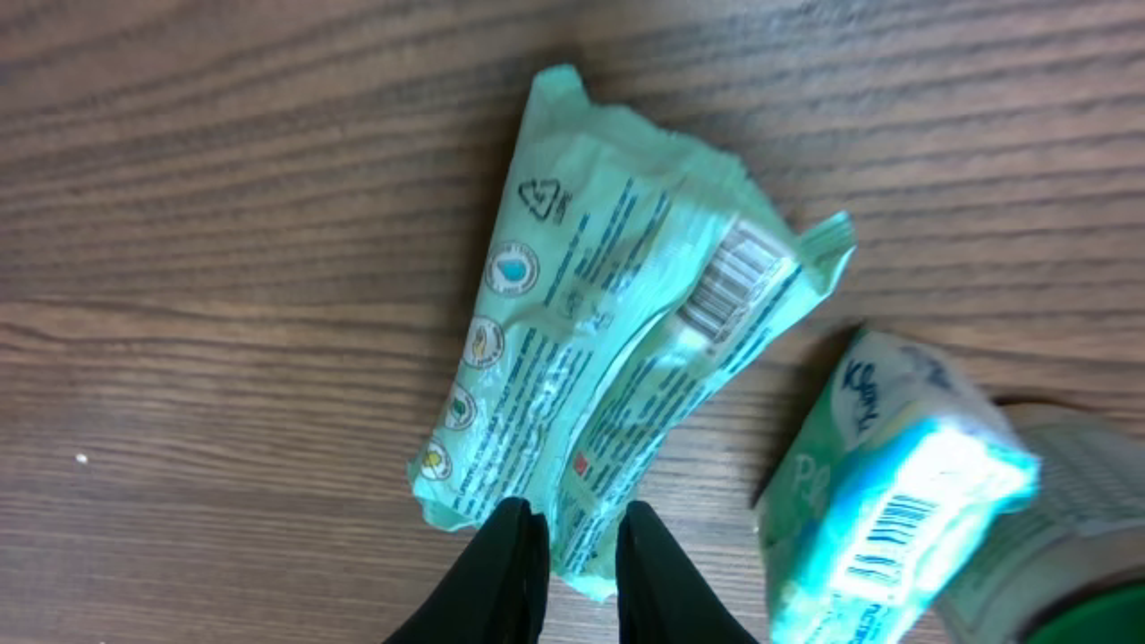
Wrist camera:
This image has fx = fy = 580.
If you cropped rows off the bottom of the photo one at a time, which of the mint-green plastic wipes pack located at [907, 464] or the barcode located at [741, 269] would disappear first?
The mint-green plastic wipes pack
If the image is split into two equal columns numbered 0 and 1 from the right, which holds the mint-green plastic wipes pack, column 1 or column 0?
Column 0
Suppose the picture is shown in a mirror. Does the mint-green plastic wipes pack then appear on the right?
No
